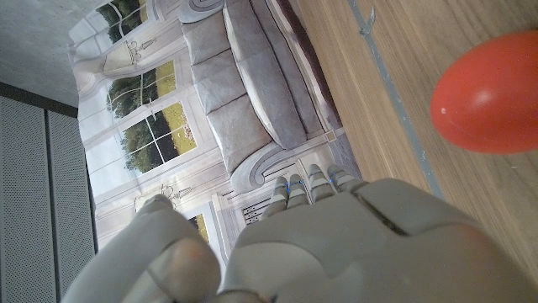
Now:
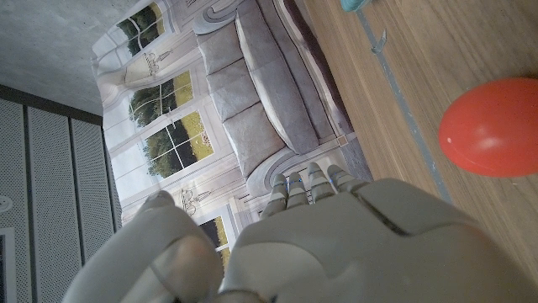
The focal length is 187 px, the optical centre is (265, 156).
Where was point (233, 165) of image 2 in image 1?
[217, 160]
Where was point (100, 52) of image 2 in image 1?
[78, 38]
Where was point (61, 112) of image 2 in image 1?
[37, 103]
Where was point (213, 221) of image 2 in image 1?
[195, 219]
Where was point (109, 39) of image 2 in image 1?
[88, 24]
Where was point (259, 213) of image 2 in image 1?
[243, 210]
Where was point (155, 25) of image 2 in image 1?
[138, 12]
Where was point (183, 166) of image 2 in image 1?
[164, 160]
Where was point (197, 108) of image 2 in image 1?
[179, 100]
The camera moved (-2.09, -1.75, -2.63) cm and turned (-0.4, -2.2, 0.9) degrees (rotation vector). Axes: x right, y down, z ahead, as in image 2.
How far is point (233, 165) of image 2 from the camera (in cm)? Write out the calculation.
Same point in image 1: (217, 160)
Lens distortion: small
Corrected for the turn = (217, 160) rotated by (0.4, 2.2, -0.9) degrees = (225, 159)
Disparity in x = 225 − 233 = -8 px, too small to triangulate
Estimated depth ≈ 59.1 cm
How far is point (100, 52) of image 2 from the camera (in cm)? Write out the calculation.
Same point in image 1: (78, 38)
Lens distortion: small, but non-square pixels can throw off triangulation
Estimated depth ≈ 78.1 cm
